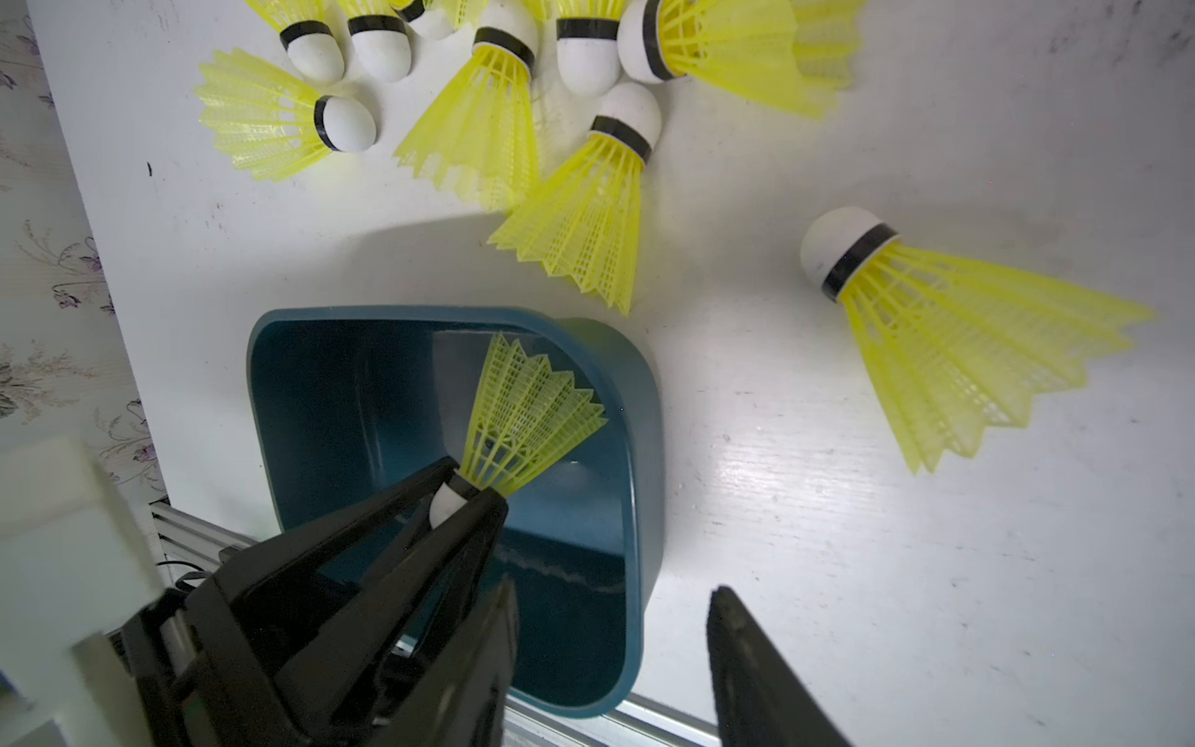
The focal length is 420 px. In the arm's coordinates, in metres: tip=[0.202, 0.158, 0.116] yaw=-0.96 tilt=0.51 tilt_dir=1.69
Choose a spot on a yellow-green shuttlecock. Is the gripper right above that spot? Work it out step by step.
Yellow-green shuttlecock: pixel (574, 226)
Spot straight below the gripper: (708, 438)
Gap right in the image ≈ -0.044 m
Gap up in the image ≈ 0.084 m
Image right, in the arm's axes = (cos(yaw), sin(yaw)) = (cos(-0.96), sin(-0.96)) = (0.574, -0.819)
Image up, in the arm's axes = (-sin(yaw), cos(yaw)) = (0.819, 0.574)
Move = gap right · image right + gap up · image up = -0.044 · (0.574, -0.819) + 0.084 · (0.819, 0.574) = (0.044, 0.084) m
New position = tip + move = (0.202, 0.158) + (0.044, 0.084) = (0.246, 0.242) m
Distance to move = √(0.044² + 0.084²) = 0.095 m
Lined up (within 0.02 m)? 0.095 ≥ 0.02, so no
